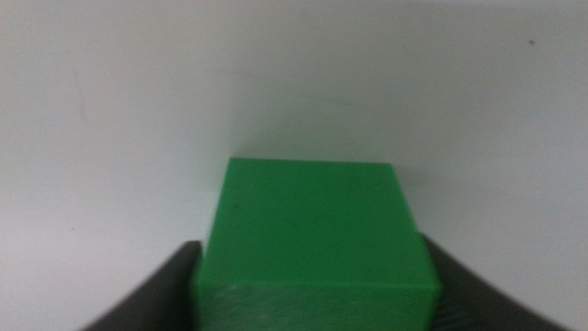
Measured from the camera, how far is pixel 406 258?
94 mm

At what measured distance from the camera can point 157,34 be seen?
4.17 inches

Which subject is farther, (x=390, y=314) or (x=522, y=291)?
(x=522, y=291)

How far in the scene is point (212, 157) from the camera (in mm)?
121

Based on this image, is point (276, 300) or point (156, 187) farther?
point (156, 187)

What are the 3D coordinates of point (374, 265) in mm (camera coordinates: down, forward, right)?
(21, 90, 16)

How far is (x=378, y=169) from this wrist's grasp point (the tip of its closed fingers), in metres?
0.034

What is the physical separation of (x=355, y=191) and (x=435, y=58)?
42 mm

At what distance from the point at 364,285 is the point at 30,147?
10.1cm

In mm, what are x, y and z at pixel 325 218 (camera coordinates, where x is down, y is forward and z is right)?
(12, 101, 7)

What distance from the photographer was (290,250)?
91 millimetres

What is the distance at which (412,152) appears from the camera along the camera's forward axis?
12.4 cm

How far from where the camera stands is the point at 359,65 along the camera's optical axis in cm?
11.1

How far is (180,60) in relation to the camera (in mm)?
108

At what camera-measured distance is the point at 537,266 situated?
5.60 inches

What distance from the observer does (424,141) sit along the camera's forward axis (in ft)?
0.401

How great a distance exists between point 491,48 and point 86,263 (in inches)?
5.47

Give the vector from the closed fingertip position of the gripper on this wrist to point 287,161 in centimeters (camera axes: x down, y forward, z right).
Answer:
(-3.0, 0.2, -0.7)

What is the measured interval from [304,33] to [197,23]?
2.7 cm

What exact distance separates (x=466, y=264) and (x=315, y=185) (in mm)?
66

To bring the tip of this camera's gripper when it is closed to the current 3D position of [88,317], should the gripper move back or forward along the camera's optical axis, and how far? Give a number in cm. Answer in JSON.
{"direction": "forward", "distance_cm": 3.3}

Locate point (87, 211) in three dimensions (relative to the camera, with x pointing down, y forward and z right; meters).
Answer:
(0.013, 0.130, -0.065)

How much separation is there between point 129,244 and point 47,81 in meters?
0.055

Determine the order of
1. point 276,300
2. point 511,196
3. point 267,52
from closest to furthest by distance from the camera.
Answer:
point 276,300
point 267,52
point 511,196

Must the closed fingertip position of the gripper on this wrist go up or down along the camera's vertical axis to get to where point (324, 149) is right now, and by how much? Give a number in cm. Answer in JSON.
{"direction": "up", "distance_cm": 3.4}

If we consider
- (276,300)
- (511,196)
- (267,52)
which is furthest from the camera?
(511,196)
